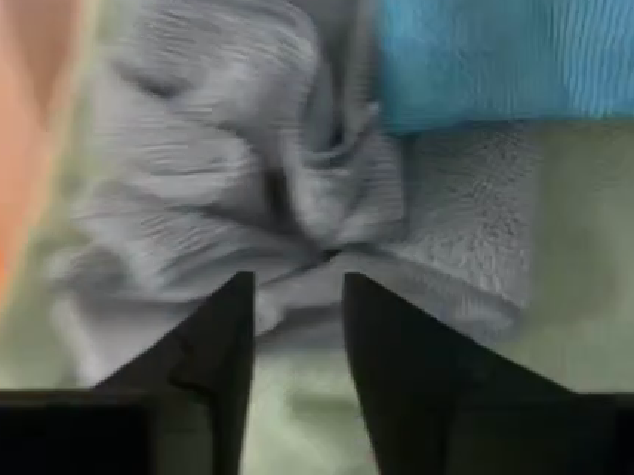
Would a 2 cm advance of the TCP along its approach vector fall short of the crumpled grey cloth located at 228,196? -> Yes
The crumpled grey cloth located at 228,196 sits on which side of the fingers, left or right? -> left
